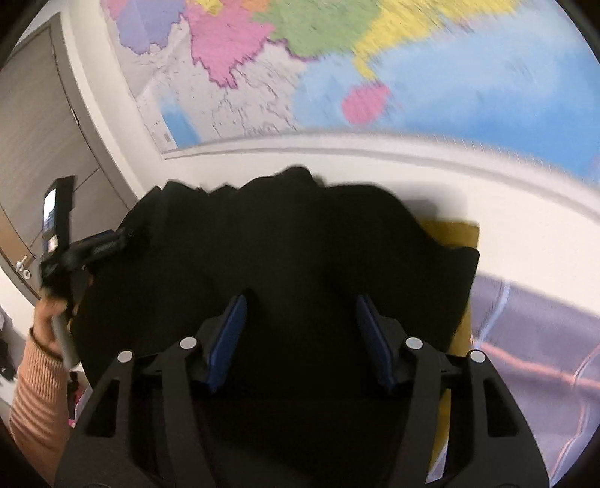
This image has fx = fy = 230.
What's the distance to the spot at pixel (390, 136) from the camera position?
Around 5.2 in.

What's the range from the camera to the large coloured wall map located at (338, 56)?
Around 4.3 in.

